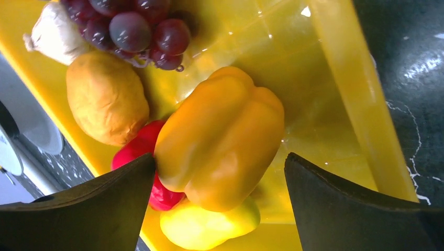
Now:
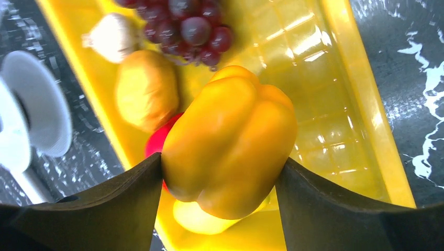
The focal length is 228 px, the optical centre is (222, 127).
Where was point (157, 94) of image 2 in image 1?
[114, 106]
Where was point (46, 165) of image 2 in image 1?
[49, 161]
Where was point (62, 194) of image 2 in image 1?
[70, 187]
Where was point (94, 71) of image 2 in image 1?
[46, 79]
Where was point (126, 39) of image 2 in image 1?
[71, 37]
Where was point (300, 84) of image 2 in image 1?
[290, 86]
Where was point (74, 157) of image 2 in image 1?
[69, 156]
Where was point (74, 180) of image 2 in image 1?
[75, 176]
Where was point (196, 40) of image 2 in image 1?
[133, 45]
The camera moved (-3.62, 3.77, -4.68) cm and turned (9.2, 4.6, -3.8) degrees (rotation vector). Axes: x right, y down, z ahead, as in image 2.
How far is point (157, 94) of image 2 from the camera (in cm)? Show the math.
Match in image 1: (114, 106)
Lens distortion: small
With the camera's turn undone = (114, 106) rotated by (-9.2, -4.6, 3.8) degrees = (92, 135)
Shift in x = 92 - 157 = -65 px
Pixels from centre = 92 - 222 = -130 px
Depth = (focal length * move right - pixels from centre * move ahead) / shift = (228 * (-3.62) - (-130) * (-4.68)) / (-65) = (-825.36 - 608.4) / (-65) = -1433.76 / (-65) = 22.1 cm
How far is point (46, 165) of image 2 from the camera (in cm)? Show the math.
Match in image 1: (49, 161)
Lens distortion: small
With the camera's turn undone = (49, 161) rotated by (-9.2, -4.6, 3.8) degrees = (8, 190)
Shift in x = 8 - 46 = -38 px
Pixels from centre = 8 - 222 = -214 px
Depth = (focal length * move right - pixels from centre * move ahead) / shift = (228 * (-3.62) - (-214) * (-4.68)) / (-38) = (-825.36 - 1001.52) / (-38) = -1826.88 / (-38) = 48.1 cm
